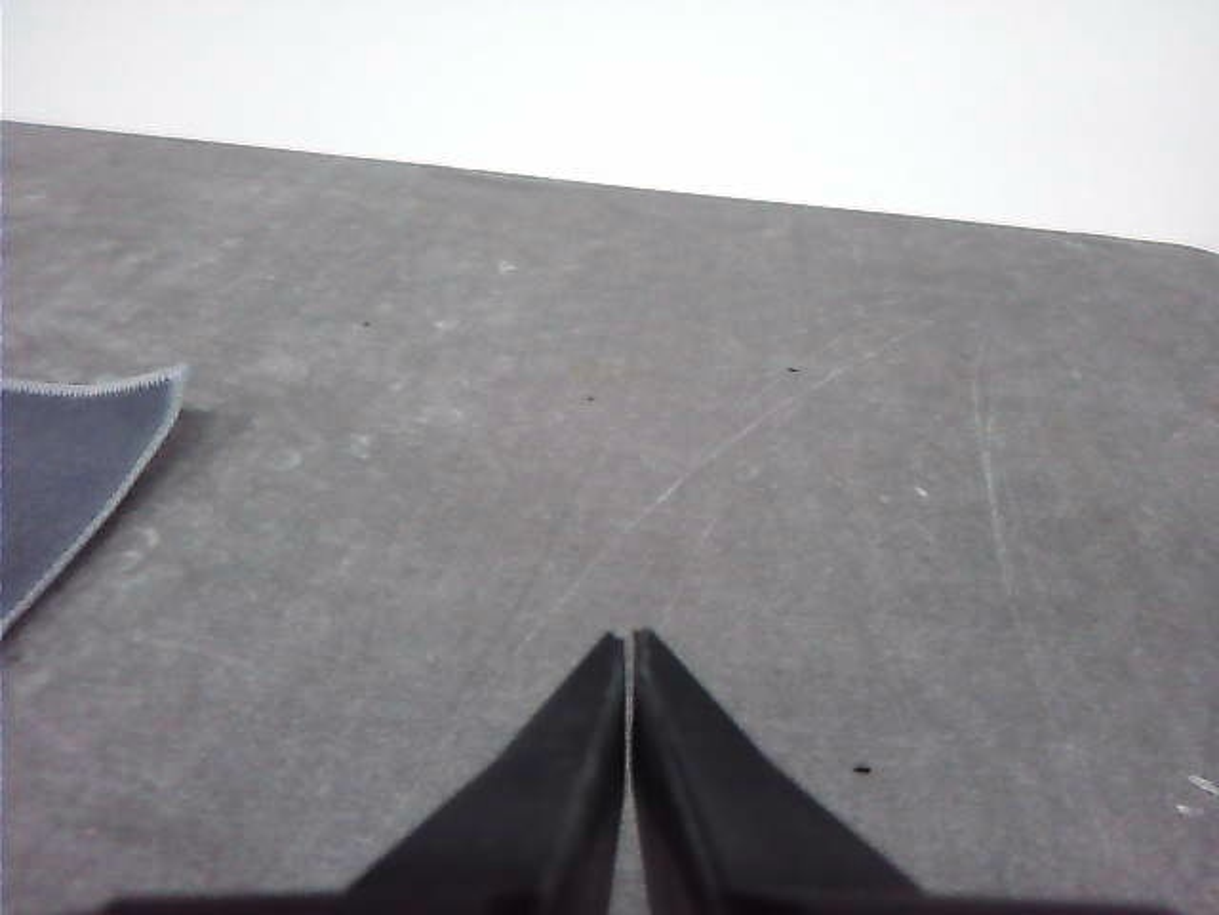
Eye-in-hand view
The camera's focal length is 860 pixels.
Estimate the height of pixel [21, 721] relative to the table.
about 0.0 inches
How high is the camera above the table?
about 8.2 inches
